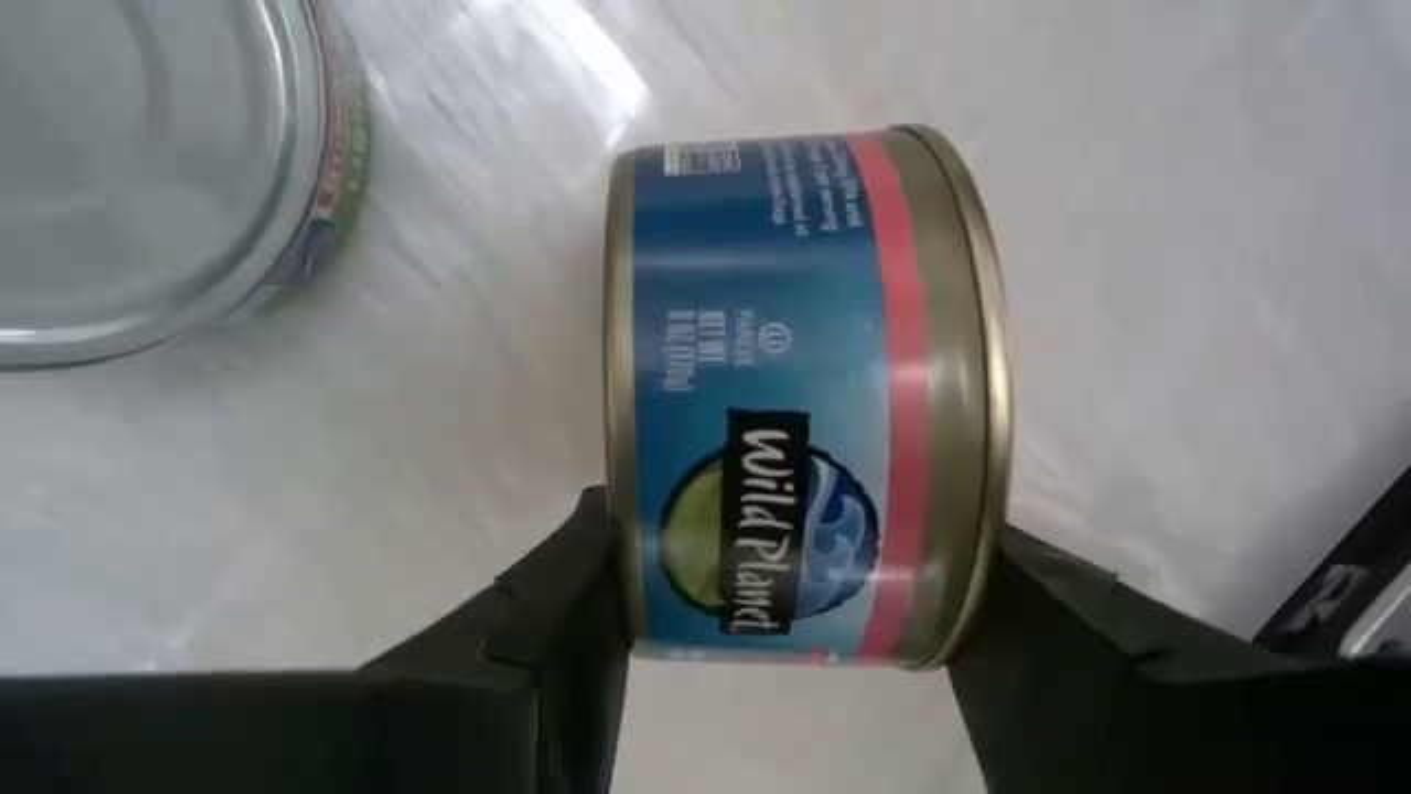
To reach the silver-lidded tin at (153, 179), the blue-and-red labelled tin at (805, 398) would have to move horizontally in the image, toward the left.
The answer for where the silver-lidded tin at (153, 179) is vertically in the image relative to the blue-and-red labelled tin at (805, 398) is up.
